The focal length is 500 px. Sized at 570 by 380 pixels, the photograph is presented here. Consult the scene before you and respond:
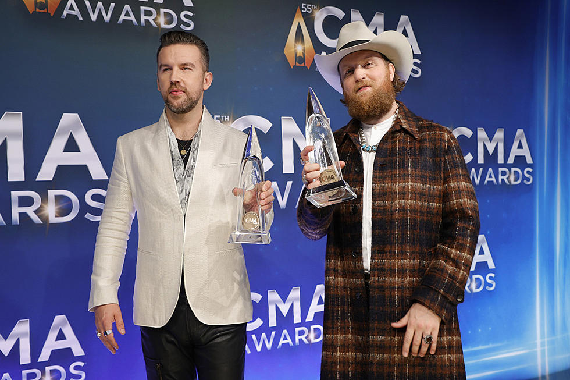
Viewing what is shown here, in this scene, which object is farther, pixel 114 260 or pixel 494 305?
pixel 494 305

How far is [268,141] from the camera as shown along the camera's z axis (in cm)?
318

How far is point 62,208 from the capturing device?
2.70 m

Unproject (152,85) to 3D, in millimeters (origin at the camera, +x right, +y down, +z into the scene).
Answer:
(-776, -614, 2908)

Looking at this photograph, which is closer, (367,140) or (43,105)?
(367,140)

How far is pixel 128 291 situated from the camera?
112 inches

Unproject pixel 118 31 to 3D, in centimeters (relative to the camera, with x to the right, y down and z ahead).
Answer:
(-94, -90, 282)

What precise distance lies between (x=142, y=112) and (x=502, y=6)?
295 cm

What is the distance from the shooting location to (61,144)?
106 inches

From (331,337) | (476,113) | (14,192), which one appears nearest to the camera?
(331,337)

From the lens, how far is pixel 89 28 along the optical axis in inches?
108

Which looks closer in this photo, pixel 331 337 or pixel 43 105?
pixel 331 337

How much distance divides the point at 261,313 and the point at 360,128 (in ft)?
5.44

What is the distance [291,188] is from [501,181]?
1.78m

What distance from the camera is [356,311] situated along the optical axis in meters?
1.79

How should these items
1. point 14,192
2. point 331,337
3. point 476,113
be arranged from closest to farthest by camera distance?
point 331,337
point 14,192
point 476,113

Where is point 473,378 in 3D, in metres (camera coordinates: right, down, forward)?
(1.42, 1.42, 3.73)

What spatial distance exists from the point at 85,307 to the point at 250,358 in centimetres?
105

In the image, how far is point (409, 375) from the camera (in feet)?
5.59

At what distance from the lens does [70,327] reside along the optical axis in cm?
272

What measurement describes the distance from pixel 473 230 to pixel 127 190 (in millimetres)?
1326

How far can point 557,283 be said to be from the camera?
4105mm

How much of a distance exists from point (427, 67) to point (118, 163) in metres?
2.54
